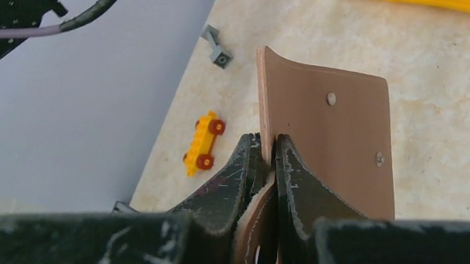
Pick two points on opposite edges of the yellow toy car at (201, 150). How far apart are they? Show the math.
Actual size ≈ 11.4 cm
Endpoints: (192, 175), (215, 113)
Size in the image = √((215 - 192)² + (175 - 113)²) = 66 px
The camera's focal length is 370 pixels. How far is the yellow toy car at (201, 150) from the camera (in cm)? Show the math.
Depth = focal length · actual size / size in the image = 370 · 11.4 / 66 = 63.9 cm
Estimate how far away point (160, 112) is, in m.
0.897
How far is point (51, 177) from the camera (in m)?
0.747
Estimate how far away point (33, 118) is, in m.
0.725
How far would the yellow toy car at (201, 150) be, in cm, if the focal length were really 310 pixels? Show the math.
Depth = focal length · actual size / size in the image = 310 · 11.4 / 66 = 53.5 cm
